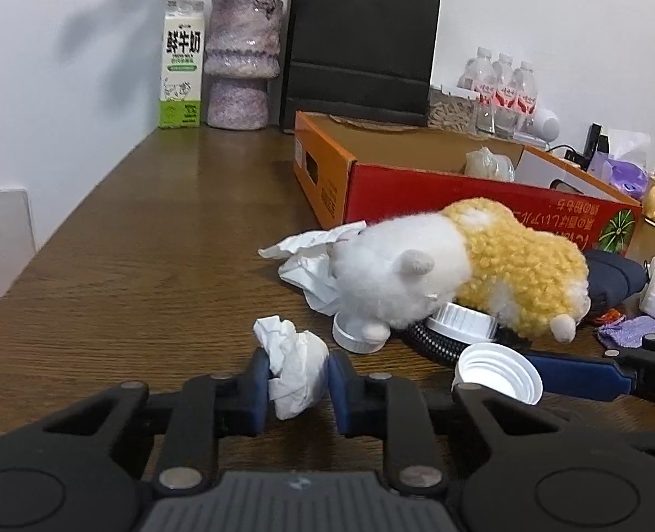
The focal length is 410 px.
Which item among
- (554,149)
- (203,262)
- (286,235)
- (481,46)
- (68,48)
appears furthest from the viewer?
(554,149)

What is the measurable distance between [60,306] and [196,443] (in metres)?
0.185

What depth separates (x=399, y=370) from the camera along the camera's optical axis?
0.659 ft

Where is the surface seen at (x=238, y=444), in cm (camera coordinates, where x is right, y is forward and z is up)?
(-3.4, 14.9, -7.1)

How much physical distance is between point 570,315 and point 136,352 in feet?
0.695

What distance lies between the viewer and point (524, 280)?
0.183m

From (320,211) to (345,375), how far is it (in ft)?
0.789

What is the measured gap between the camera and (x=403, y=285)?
182 millimetres

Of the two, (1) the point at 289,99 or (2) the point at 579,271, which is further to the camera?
(1) the point at 289,99

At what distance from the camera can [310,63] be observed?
0.643 metres

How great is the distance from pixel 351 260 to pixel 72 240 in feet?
0.724

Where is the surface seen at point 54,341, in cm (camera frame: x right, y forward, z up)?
(-14.1, 17.6, -4.0)

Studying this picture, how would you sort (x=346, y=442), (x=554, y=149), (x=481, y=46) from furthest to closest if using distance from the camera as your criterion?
1. (x=554, y=149)
2. (x=481, y=46)
3. (x=346, y=442)

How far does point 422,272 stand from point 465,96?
66.0cm

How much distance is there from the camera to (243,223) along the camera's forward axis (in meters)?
0.332

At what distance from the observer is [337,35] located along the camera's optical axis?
2.054 feet

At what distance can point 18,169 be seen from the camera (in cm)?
71.9

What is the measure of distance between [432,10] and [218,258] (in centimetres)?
62.4

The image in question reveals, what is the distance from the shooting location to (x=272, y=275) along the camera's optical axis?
0.874 feet

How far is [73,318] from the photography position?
0.639 feet

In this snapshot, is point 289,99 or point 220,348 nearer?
point 220,348

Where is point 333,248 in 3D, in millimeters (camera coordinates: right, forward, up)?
(3, 206, 9)

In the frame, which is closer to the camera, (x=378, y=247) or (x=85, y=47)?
(x=378, y=247)
